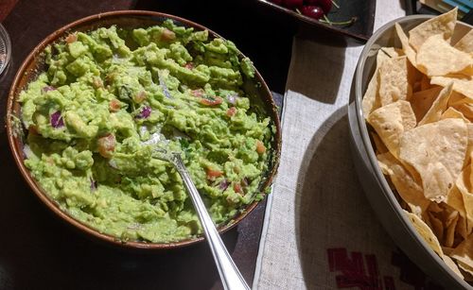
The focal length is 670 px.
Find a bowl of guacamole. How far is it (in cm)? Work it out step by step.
Position in the image: (120, 118)
Edge pixels: (8, 101), (277, 154)
Span in pixels = √((277 − 8)² + (154 − 101)²) = 274 px
Real span ≈ 19.9 cm
Depth = focal length × real span ÷ span in pixels = 670 × 19.9 ÷ 274 = 48.7 cm
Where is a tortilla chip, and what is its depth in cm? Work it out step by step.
Position in the image: (436, 155)
Edge pixels: (432, 200), (438, 121)
Span in pixels = √((438 − 432)² + (200 − 121)²) = 79 px
Real span ≈ 6.3 cm
Depth = focal length × real span ÷ span in pixels = 670 × 6.3 ÷ 79 = 53.4 cm
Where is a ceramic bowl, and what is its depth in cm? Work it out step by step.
Position in the image: (128, 24)
Edge pixels: (12, 84), (277, 158)
Span in pixels = √((277 − 12)² + (158 − 84)²) = 275 px
Real span ≈ 20.2 cm
Depth = focal length × real span ÷ span in pixels = 670 × 20.2 ÷ 275 = 49.2 cm
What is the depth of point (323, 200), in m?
0.557
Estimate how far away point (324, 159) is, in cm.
58.1
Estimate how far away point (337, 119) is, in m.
0.612
